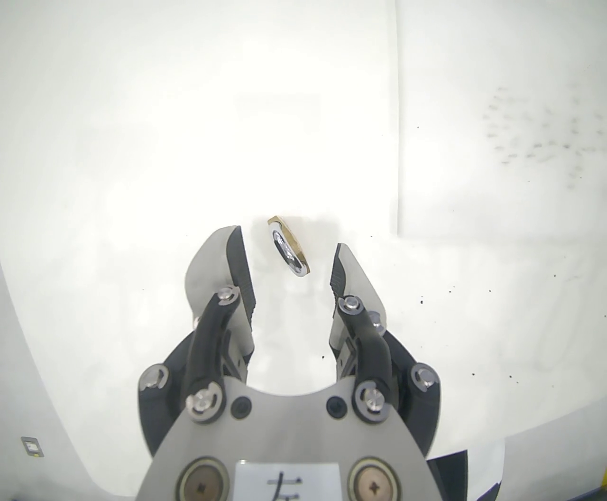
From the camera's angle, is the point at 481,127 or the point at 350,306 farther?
the point at 481,127

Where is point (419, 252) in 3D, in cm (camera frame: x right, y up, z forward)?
(10.2, 0.0, 18.5)

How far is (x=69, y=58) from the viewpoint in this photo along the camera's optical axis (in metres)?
0.161

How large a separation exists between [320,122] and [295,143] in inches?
0.97

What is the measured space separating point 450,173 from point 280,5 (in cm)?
18.1

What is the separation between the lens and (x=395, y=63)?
0.162 meters

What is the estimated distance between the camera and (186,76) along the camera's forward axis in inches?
6.49

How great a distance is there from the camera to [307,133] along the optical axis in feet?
0.561

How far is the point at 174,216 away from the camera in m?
0.180

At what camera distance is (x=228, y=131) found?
17.1cm

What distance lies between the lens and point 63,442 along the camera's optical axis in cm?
21.2

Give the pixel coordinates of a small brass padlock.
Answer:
[287, 247]

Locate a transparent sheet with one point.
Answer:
(497,117)

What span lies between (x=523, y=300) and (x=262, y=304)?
234mm

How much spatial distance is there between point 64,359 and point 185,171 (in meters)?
0.214

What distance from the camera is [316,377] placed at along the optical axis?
0.202 metres

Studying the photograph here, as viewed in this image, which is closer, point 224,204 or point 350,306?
point 350,306

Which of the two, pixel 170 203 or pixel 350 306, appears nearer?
pixel 350 306

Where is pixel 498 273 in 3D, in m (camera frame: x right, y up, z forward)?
(0.176, -0.019, 0.188)
